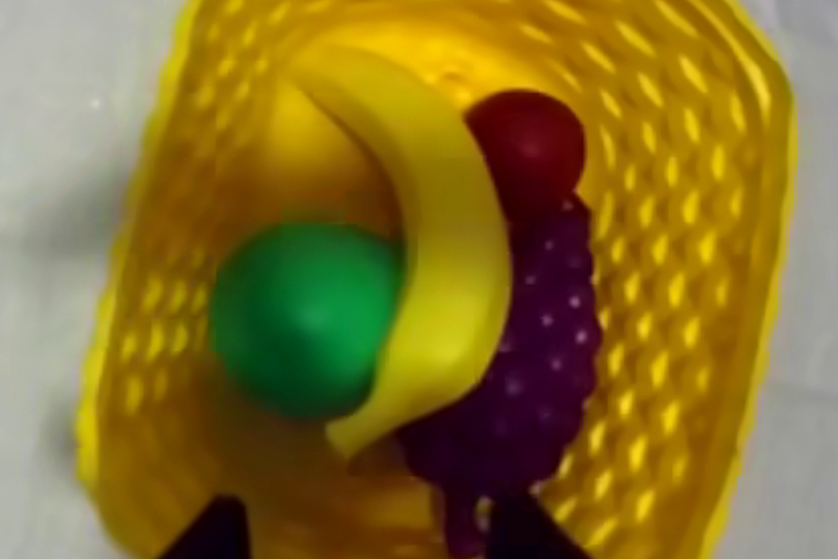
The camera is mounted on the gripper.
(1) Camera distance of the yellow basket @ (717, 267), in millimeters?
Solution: Roughly 236 millimeters.
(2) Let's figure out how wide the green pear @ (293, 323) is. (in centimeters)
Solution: Roughly 5.6 centimeters.
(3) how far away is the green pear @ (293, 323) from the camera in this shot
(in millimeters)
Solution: Roughly 222 millimeters.
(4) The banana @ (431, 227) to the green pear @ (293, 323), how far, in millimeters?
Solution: Roughly 48 millimeters.
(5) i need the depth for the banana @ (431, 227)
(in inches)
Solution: Roughly 8.9 inches.
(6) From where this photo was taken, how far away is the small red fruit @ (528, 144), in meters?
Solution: Roughly 0.252 meters.
